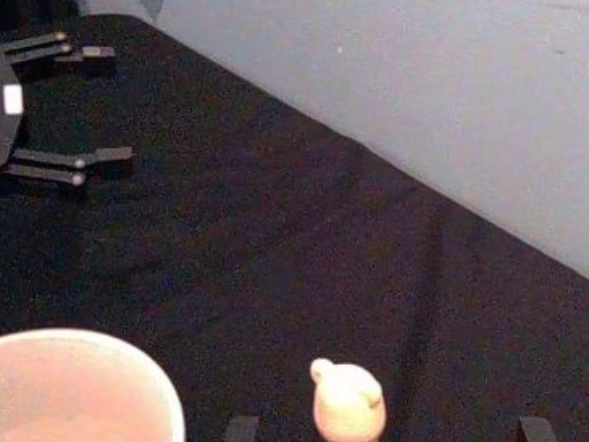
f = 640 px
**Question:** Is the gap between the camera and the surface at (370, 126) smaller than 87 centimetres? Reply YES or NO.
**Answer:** YES

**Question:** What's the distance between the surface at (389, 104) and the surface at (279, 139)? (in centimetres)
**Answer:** 10.8 centimetres

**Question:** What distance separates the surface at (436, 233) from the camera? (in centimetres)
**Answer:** 46.5 centimetres

